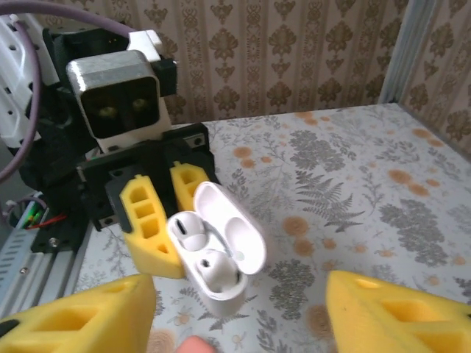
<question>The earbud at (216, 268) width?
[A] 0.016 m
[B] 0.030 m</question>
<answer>A</answer>
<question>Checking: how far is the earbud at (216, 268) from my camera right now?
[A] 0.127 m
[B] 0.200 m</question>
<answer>A</answer>
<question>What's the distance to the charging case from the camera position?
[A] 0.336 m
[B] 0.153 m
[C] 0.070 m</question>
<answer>B</answer>
